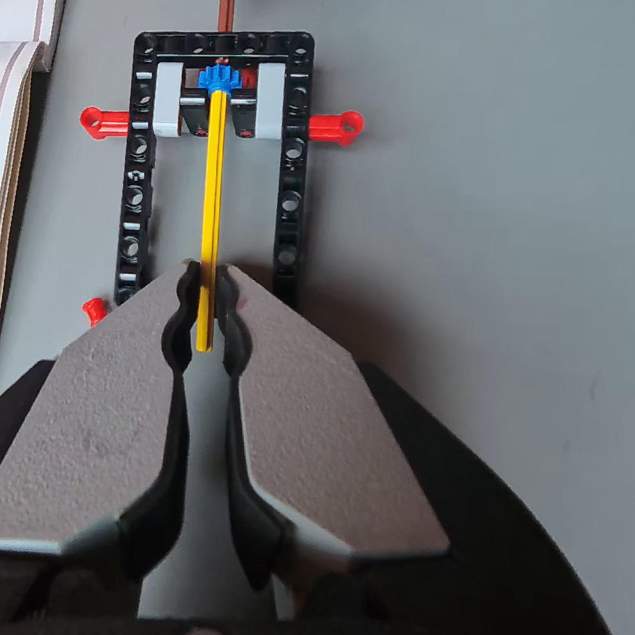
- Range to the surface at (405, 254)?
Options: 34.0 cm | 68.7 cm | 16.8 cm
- 16.8 cm
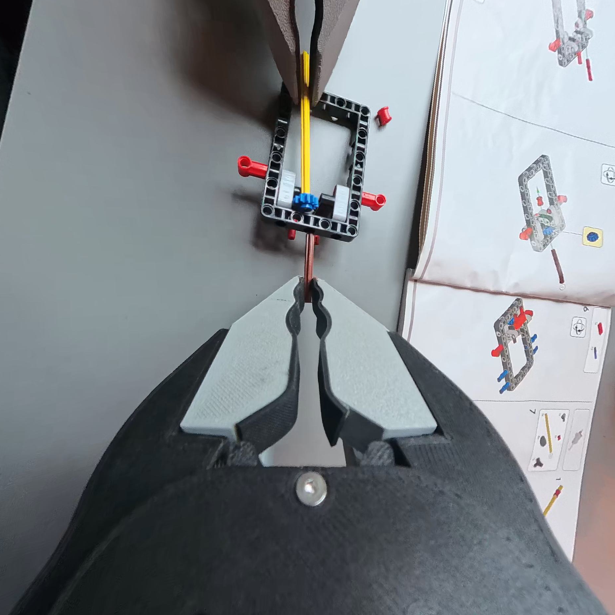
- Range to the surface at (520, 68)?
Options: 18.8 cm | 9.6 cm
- 18.8 cm
